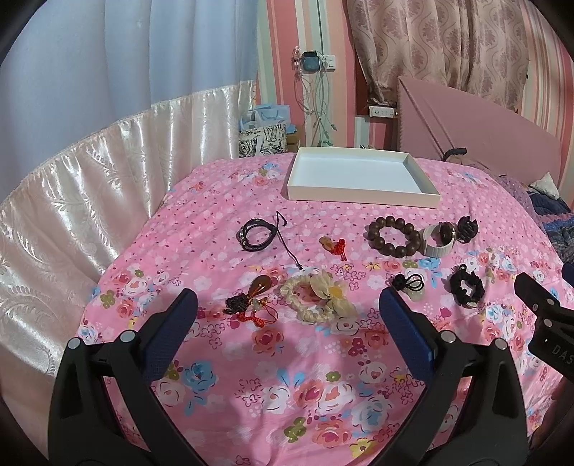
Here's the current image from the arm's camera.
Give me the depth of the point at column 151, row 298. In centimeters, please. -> 27.9
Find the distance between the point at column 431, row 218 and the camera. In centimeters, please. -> 38.0
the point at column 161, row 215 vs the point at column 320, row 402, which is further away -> point at column 161, row 215
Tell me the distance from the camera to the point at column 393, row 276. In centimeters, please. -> 28.5
